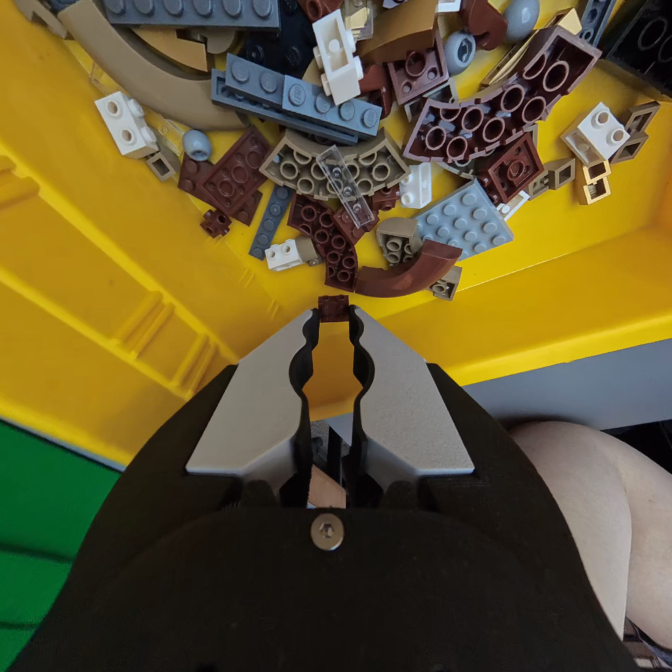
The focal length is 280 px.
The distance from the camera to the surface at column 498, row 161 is 99 millimeters.
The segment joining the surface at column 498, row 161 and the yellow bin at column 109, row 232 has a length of 133 millimeters.
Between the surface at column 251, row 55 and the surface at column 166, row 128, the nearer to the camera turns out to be the surface at column 251, row 55.
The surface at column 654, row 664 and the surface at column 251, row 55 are 2280 millimeters apart.
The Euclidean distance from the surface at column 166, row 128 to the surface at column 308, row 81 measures 57 millimeters.
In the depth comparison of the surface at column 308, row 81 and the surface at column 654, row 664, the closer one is the surface at column 308, row 81.
